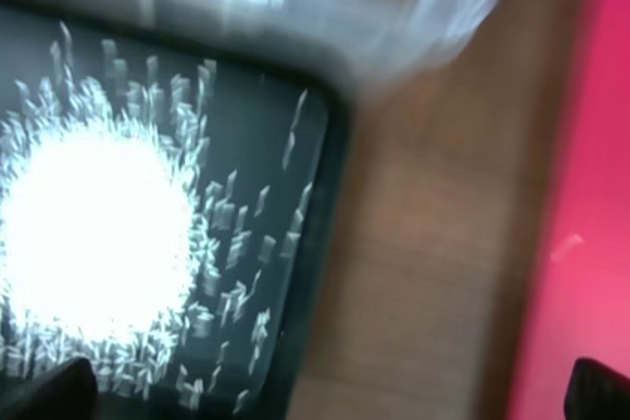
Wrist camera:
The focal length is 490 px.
Query: distance gripper fingertips→the black tub seen at [315, 242]? Reply in plain English.
Result: Distance is 6.2 inches.
